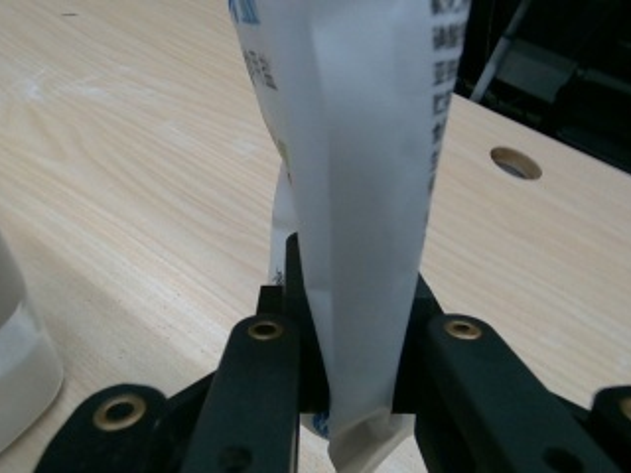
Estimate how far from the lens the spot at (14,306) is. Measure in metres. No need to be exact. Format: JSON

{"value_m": 0.13}

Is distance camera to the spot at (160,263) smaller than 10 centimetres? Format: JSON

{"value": false}

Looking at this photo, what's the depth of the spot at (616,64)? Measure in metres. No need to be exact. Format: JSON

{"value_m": 1.07}

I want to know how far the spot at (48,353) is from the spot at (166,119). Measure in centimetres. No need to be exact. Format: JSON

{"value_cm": 21}

